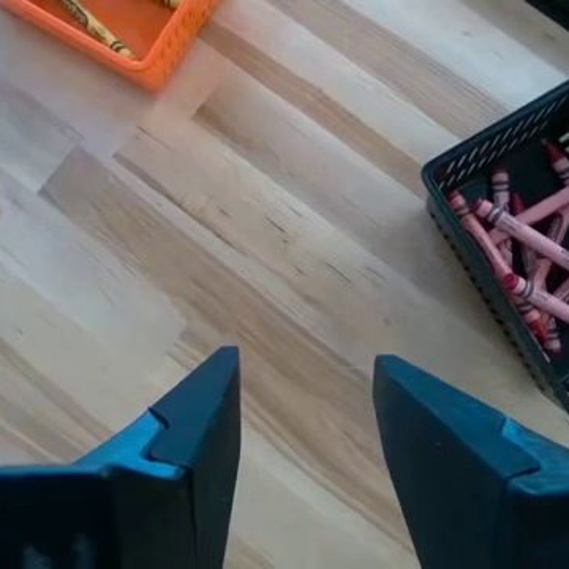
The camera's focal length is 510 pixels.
If the gripper needs to retreat from the red crayon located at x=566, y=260, does it go right or left from the camera's viewpoint?
left
Should someone push the red crayon leftward, as the camera sees it, to bring it within the gripper's reach?
yes
